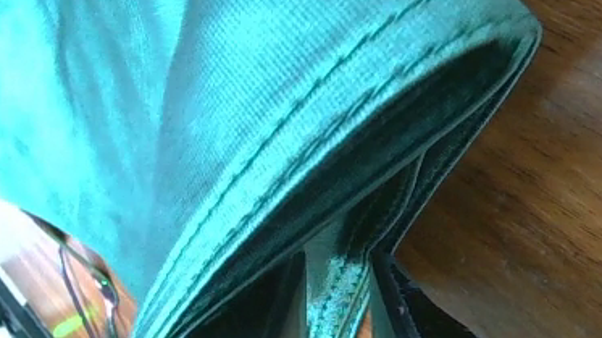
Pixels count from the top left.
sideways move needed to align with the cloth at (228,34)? 0.7 inches left or so.
